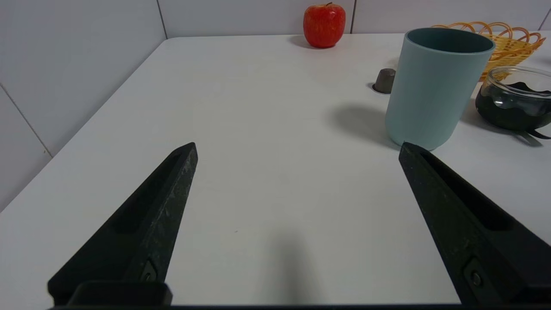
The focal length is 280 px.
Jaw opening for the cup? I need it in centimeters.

~7 centimetres

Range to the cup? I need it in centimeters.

~23 centimetres

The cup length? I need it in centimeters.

~12 centimetres

